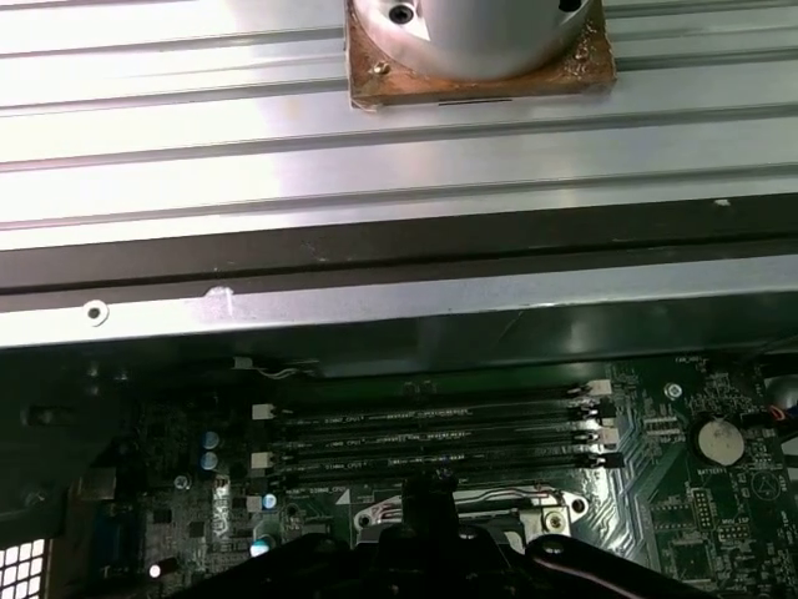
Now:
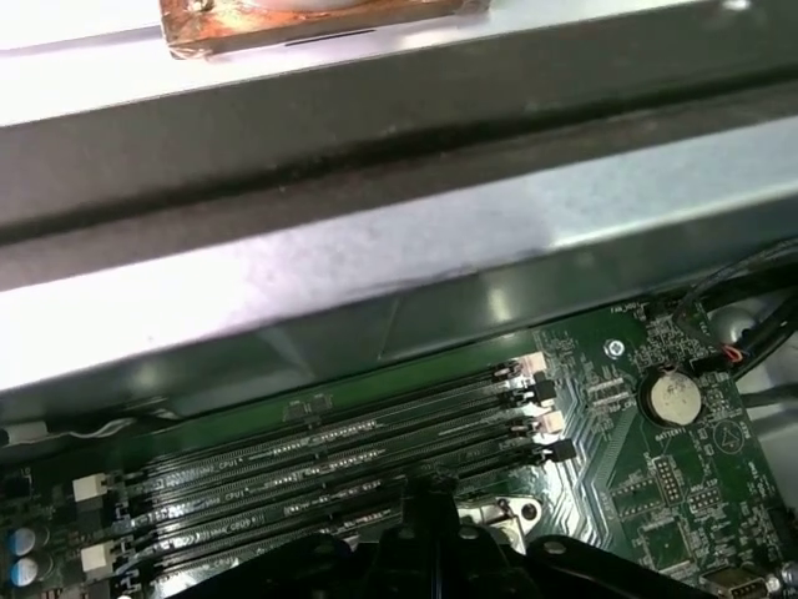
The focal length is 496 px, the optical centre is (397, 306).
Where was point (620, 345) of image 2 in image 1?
[678, 388]
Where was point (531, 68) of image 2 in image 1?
[619, 223]
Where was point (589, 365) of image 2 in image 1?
[649, 400]
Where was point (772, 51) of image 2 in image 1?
[737, 228]
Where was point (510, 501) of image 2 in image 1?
[564, 493]
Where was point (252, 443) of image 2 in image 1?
[372, 407]
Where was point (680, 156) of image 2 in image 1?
[682, 270]
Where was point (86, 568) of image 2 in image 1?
[253, 466]
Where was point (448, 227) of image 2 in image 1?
[572, 286]
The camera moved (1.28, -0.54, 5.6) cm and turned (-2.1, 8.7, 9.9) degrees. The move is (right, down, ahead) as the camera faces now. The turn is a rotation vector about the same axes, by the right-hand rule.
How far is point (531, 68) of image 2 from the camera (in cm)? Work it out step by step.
Same point in image 1: (619, 223)
Lens distortion: small
Without the rotation = (619, 223) rotated by (2.1, -8.7, -9.9) degrees = (517, 180)
Disparity in y = 180 - 68 = 112 px
Pixels from centre = 180 - 306 = -126 px
Depth = (focal length × move down - pixels from centre × move ahead) / disparity = (496 × (-0.54) - (-126) × 5.6) / 112 = (-267.84 - (-705.6)) / 112 = 437.76 / 112 = 3.9 cm
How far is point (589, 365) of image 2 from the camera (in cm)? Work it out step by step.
Same point in image 1: (649, 400)
Lens distortion: small
Without the rotation = (649, 400) rotated by (2.1, -8.7, -9.9) degrees = (570, 341)
Disparity in y = 341 - 365 = -24 px
Pixels from centre = 341 - 306 = 35 px
Depth = (focal length × move down - pixels from centre × move ahead) / disparity = (496 × (-0.54) - 35 × 5.6) / (-24) = (-267.84 - 196) / (-24) = -463.84 / (-24) = 19.3 cm
